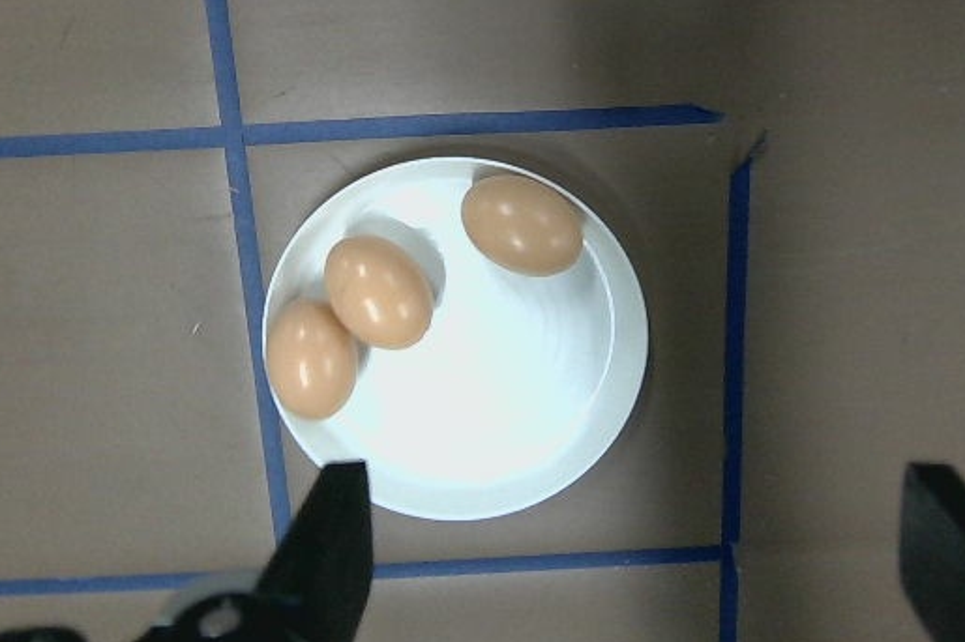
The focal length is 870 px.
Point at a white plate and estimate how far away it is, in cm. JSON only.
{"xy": [475, 422], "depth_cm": 43.9}
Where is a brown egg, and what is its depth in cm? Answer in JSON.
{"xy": [521, 221], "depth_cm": 38.3}
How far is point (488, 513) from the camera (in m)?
0.44
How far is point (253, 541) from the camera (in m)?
0.46
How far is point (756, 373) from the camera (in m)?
0.44
